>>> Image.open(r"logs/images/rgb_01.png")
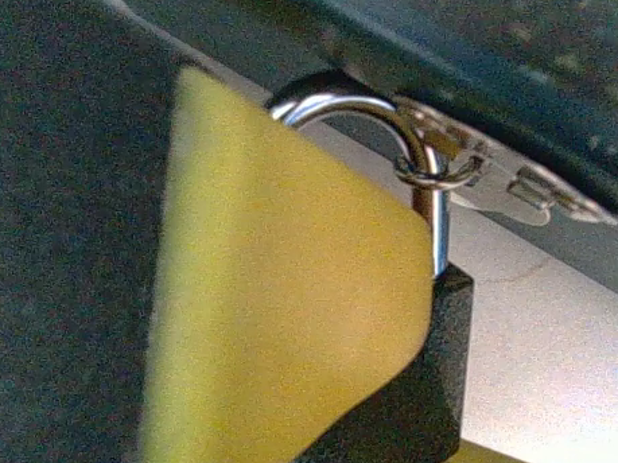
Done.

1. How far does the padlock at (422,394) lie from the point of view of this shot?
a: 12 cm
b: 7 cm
b
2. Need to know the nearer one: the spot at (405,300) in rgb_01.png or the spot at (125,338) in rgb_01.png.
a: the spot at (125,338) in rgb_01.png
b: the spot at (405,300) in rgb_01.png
a
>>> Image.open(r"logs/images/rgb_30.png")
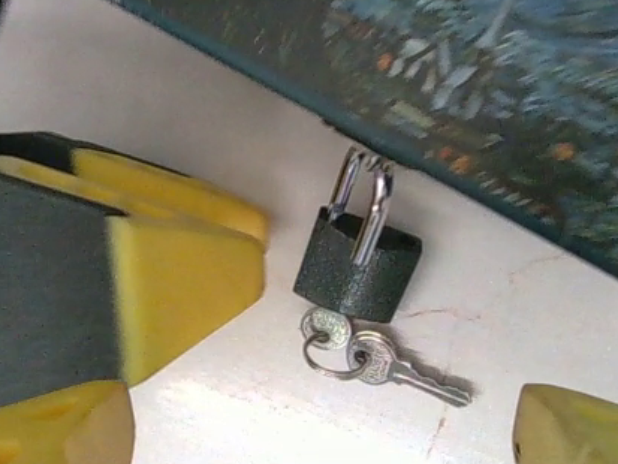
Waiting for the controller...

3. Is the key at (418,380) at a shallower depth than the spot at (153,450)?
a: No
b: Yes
b
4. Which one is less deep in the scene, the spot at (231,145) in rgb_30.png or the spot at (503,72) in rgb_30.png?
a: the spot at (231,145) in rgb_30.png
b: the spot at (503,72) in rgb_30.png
b
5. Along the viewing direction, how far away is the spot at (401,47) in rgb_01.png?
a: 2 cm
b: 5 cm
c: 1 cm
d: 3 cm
b
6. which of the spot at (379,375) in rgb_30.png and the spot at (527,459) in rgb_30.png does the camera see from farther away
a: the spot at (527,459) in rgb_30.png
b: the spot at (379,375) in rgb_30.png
b
